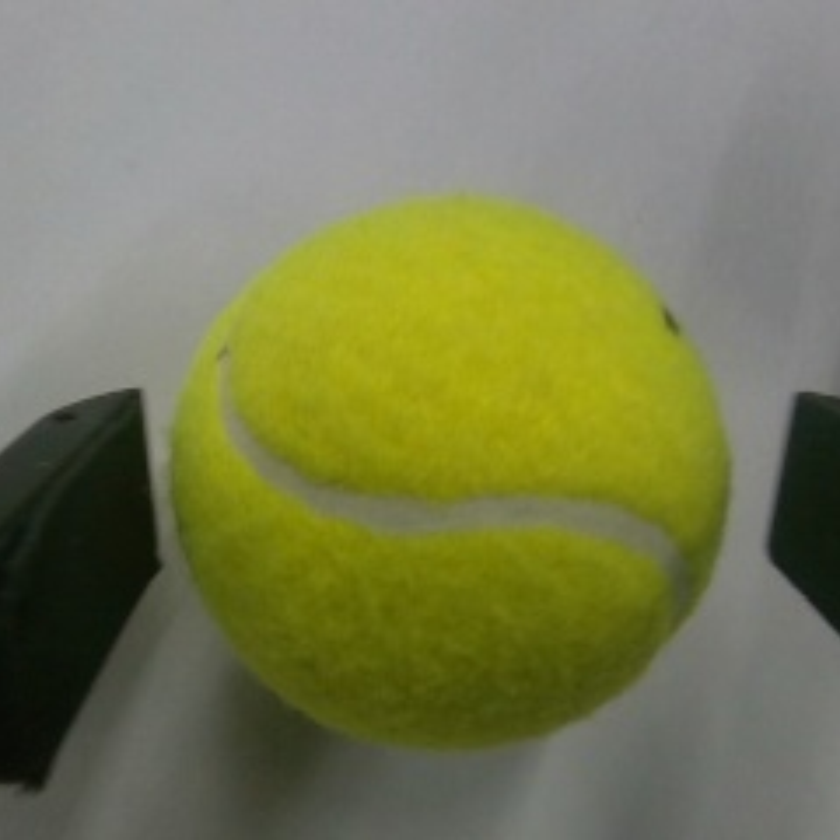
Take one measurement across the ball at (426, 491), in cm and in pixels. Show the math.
Physical size: about 5.4 cm
Opposite edges: (225, 635), (667, 320)
Size in the image = sqrt((667 - 225)^2 + (635 - 320)^2) = 543 px
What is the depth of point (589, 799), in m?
0.12
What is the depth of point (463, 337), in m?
0.07
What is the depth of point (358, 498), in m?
0.07
